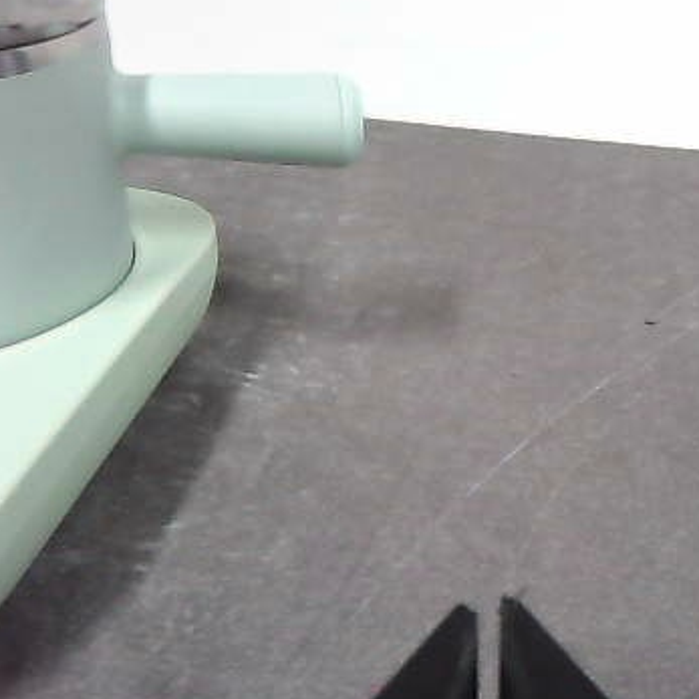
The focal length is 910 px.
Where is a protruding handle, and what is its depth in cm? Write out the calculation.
Position in the image: (295, 117)
Opposite edges: (117, 119), (361, 119)
Apparent span = 361 - 117 = 244 px
Physical span ≈ 8.0 cm
Distance from the camera = focal length × physical span / apparent span = 910 × 8.0 / 244 = 29.8 cm
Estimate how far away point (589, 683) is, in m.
0.097
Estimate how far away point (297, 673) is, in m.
0.255
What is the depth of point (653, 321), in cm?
45.1
